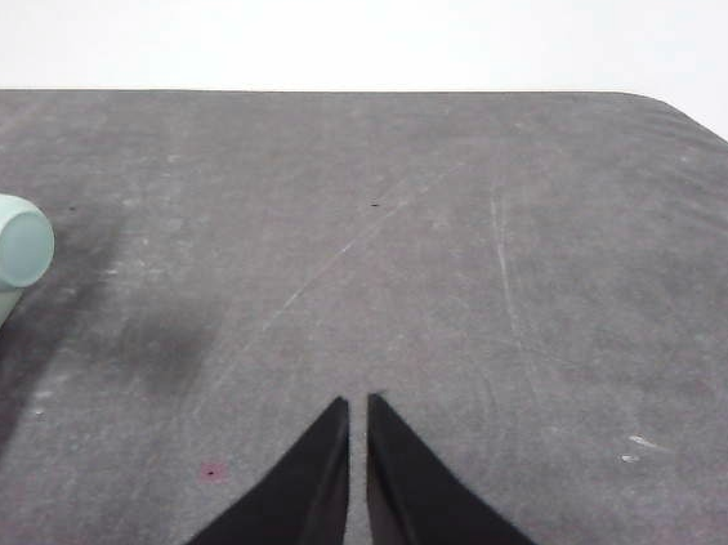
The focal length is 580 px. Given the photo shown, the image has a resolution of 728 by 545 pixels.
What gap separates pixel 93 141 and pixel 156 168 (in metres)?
0.09

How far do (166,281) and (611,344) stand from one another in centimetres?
26.3

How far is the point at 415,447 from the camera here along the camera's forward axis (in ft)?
0.32

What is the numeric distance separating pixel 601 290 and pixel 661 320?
3.8cm

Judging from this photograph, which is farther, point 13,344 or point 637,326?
point 637,326

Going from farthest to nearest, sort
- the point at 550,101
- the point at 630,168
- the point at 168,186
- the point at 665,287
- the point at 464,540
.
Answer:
the point at 550,101 → the point at 630,168 → the point at 168,186 → the point at 665,287 → the point at 464,540

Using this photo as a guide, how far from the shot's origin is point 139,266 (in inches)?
14.49

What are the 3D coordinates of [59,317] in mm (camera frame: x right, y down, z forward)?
(-169, 25, 323)

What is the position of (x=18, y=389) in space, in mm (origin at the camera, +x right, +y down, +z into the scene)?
(-165, 56, 277)

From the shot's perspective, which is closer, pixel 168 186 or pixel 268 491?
pixel 268 491

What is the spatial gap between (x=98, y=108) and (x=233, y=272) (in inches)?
13.72

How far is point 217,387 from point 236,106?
424 millimetres

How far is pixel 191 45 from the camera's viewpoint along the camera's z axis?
65.0cm

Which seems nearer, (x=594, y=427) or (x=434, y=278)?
(x=594, y=427)

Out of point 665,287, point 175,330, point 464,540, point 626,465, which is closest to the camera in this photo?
point 464,540

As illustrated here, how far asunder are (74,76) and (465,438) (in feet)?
2.01

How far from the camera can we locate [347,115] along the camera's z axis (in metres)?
0.62

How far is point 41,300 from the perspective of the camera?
33.4 cm

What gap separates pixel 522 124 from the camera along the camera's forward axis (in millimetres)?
624

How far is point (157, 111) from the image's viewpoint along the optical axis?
0.60 m

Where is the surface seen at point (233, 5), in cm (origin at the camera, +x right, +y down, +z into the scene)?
(-14.1, -28.9, 63.3)

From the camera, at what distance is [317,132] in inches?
22.76

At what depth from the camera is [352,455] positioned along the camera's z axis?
0.26 meters
